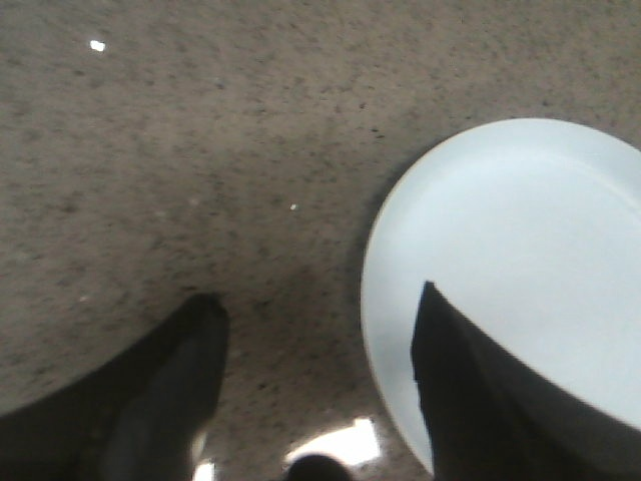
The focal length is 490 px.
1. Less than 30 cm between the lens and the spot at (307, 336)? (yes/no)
yes
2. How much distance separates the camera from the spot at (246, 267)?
about 21.8 cm
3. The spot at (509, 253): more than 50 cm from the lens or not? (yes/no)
no
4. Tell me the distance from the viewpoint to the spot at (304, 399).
about 20.8 cm
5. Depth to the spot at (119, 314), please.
about 20.6 cm
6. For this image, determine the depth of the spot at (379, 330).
about 20.6 cm
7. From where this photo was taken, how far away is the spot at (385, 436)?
about 20.9 cm
